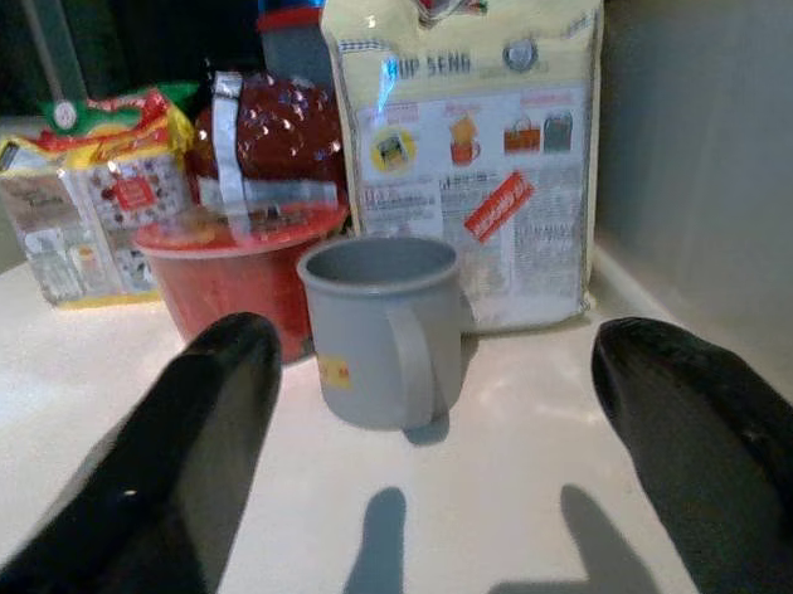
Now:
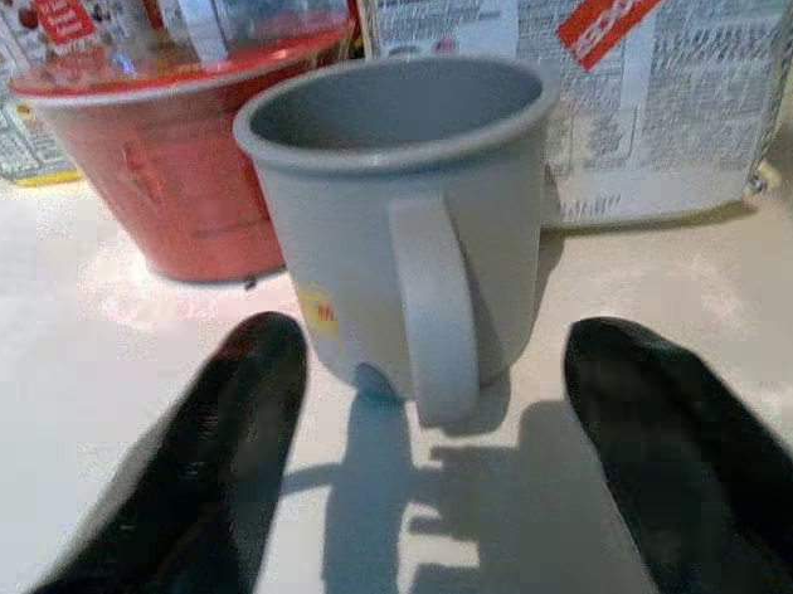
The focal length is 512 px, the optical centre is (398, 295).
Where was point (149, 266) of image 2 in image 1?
hidden
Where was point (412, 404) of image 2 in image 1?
[392, 431]
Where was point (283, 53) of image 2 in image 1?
[310, 229]
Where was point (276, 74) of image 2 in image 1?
[307, 242]
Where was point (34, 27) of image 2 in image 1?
[111, 199]
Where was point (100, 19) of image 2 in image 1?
[160, 196]
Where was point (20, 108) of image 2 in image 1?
[82, 252]
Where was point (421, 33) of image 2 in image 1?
[390, 223]
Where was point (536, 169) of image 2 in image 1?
[456, 297]
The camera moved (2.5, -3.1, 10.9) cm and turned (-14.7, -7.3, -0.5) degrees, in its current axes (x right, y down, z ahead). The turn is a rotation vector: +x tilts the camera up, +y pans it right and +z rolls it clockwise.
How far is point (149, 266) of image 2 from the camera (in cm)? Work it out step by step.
In image 1: hidden, so can't triangulate
Estimated depth ≈ 23.4 cm
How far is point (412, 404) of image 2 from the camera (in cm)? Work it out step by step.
In image 1: (392, 431)
Lens distortion: small
Corrected for the turn = (392, 431) rotated by (14.7, 7.3, 0.5) degrees = (456, 297)
Parallax in y = 297 - 404 = -107 px
Pixels from centre = 297 - 295 = 2 px
Depth = (focal length · move down - pixels from centre · move ahead) / parallax = (512 · (-3.1) - 2 · 10.9) / (-107) = (-1587.2 - 21.8) / (-107) = -1609 / (-107) = 15.0 cm
